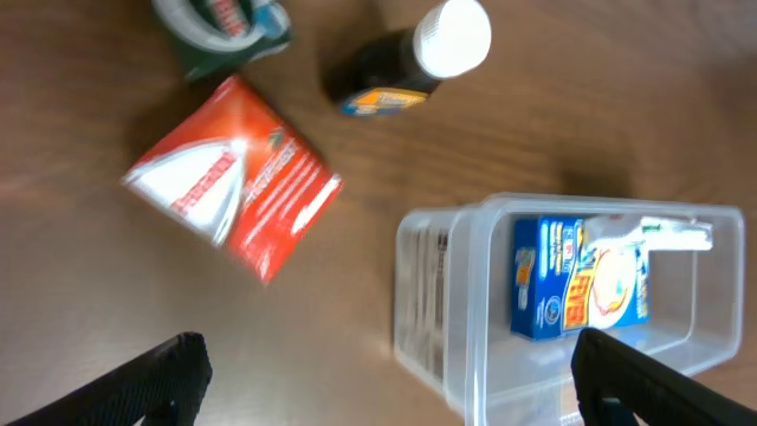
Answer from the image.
Question: With x increasing toward the image's left edge, which of the red Panadol packet at (232, 175) or the blue patch packet at (580, 290) has the larger x? Return JSON.
Answer: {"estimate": "the red Panadol packet"}

Question: Scanning the image column by column from left to right, which do you reach first, the red Panadol packet at (232, 175) or the blue patch packet at (580, 290)? Return JSON.
Answer: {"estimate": "the red Panadol packet"}

Question: If both were the same real size, which would look bigger in the photo: the blue patch packet at (580, 290) or the red Panadol packet at (232, 175)? Return JSON.
Answer: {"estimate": "the red Panadol packet"}

Question: If you pan a magnifier upward starting at the photo's bottom edge, which of the red Panadol packet at (232, 175) or the blue patch packet at (580, 290) does it pass over first? Return JSON.
Answer: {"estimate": "the blue patch packet"}

Question: Under the rule 'ignore the red Panadol packet at (232, 175) unless it is the nearer of it and the blue patch packet at (580, 290) to the lens', is the red Panadol packet at (232, 175) ignored? Return JSON.
Answer: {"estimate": "no"}

